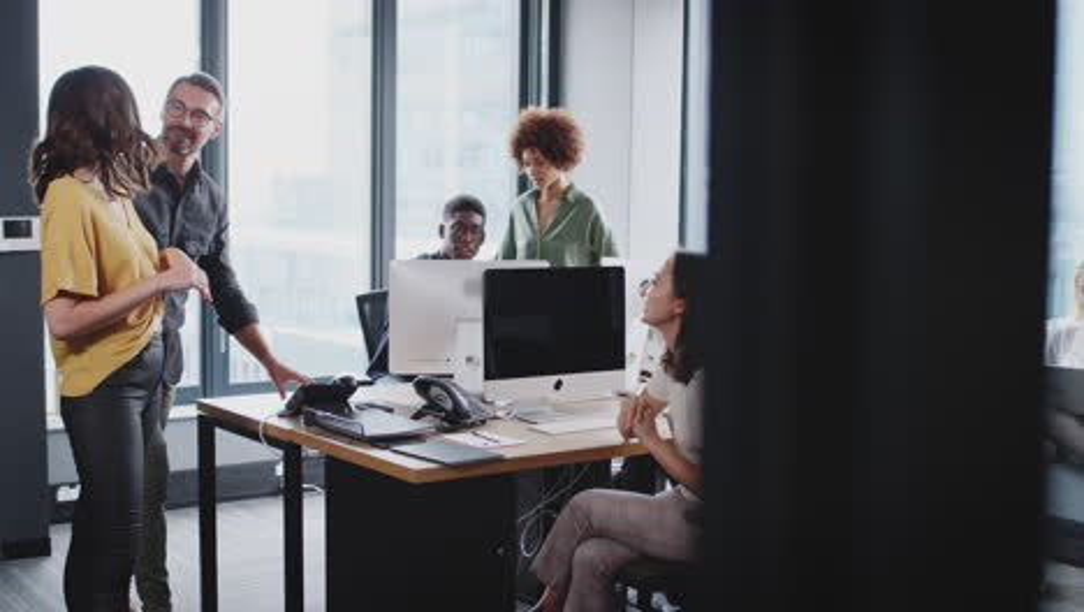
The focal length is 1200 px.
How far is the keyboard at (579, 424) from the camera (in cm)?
303.1
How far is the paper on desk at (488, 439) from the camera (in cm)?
284.5
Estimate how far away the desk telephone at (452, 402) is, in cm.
304.1
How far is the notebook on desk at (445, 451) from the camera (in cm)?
260.8
